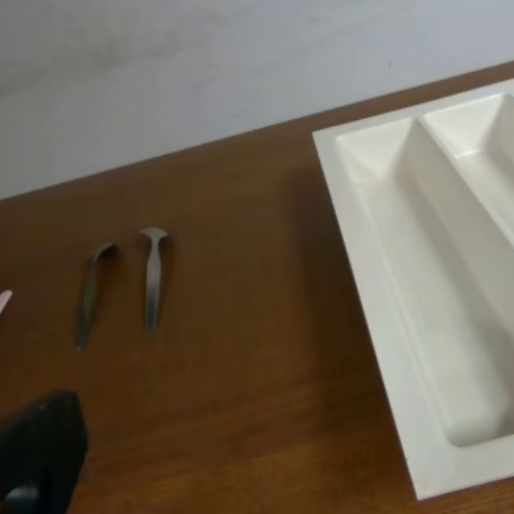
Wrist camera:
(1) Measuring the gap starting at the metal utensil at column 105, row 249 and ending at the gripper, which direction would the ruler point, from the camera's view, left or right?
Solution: Right.
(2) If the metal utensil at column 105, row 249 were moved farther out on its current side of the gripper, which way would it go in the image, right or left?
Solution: Left.
